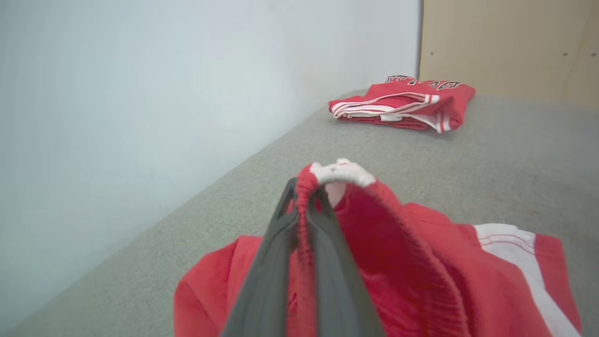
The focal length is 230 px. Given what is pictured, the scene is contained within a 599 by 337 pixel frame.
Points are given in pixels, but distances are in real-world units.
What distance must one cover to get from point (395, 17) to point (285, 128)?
681 mm

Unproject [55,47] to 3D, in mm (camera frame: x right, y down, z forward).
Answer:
(-335, -178, 285)

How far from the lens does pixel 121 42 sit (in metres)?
0.335

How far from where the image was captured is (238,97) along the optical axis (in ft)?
1.640

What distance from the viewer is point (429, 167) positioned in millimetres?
264

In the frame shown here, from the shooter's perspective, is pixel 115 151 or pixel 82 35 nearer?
pixel 82 35

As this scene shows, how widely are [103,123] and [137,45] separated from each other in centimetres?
13.7

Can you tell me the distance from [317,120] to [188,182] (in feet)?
0.968

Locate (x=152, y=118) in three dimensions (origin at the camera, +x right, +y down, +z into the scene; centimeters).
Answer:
(-26.1, -10.6, 39.2)

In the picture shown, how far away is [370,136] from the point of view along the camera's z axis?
0.343 m

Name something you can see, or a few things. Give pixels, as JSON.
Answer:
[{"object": "ribbed elastic waistband", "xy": [342, 172]}]

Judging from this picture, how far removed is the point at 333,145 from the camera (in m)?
0.342

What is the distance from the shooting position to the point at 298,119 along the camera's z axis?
0.646 m

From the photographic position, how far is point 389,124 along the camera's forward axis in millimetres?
356

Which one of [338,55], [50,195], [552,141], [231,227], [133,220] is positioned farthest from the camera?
[338,55]

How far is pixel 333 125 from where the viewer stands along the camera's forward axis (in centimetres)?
40.7

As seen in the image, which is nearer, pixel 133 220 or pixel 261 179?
pixel 261 179

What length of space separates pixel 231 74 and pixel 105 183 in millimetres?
311
